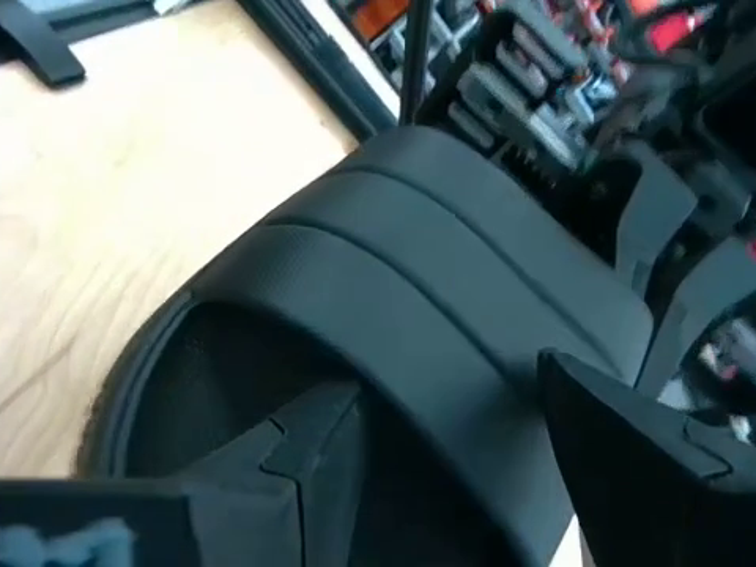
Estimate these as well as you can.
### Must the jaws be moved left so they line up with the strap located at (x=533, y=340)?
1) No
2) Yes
1

